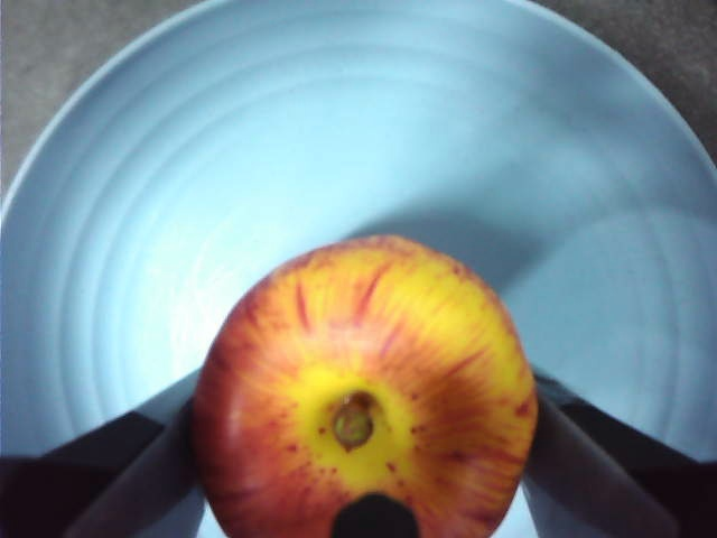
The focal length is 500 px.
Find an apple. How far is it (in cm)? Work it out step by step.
Location: (366, 370)
Opposite edges: (197, 386), (534, 386)
Span in the image = 534 - 197 = 337 px
Physical span ≈ 6.1 cm
Distance = focal length * physical span / span in the image = 500 * 6.1 / 337 = 9.1 cm
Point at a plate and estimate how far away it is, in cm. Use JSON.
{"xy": [258, 133], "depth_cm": 13.4}
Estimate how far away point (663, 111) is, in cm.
12.1
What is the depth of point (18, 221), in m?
0.123
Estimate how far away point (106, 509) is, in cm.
7.5
